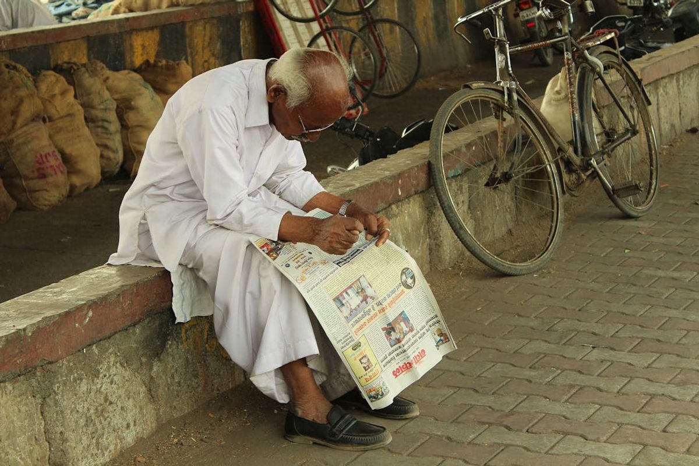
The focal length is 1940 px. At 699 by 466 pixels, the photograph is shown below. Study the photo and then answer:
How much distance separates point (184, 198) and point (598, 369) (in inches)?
68.3

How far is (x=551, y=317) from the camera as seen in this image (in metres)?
8.32

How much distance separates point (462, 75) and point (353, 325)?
14480 millimetres

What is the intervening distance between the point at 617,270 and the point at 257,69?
11.1ft

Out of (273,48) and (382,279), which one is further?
(273,48)

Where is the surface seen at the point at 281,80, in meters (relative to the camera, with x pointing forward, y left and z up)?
(6.20, 0.22, 0.49)

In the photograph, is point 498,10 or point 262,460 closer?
point 262,460

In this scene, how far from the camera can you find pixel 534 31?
19.0m

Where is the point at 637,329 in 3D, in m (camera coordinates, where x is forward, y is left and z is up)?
(7.88, -1.17, -0.39)

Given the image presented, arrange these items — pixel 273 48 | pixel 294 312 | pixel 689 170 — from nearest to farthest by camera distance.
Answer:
1. pixel 294 312
2. pixel 689 170
3. pixel 273 48

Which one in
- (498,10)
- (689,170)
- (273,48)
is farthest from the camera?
(273,48)

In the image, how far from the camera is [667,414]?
641 centimetres

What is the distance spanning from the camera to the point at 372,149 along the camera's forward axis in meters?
10.6

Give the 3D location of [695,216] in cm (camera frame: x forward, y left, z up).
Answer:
(1072, -191, 9)

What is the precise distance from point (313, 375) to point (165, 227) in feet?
2.32

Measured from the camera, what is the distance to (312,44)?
17.2 metres

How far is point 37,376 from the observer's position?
573 centimetres

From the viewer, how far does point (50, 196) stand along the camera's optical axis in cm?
1205

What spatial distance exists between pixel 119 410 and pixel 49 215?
18.7ft

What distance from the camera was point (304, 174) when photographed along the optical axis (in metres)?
7.18

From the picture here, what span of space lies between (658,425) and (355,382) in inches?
40.3

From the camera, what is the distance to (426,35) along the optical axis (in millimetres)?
20500

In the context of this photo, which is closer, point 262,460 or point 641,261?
point 262,460
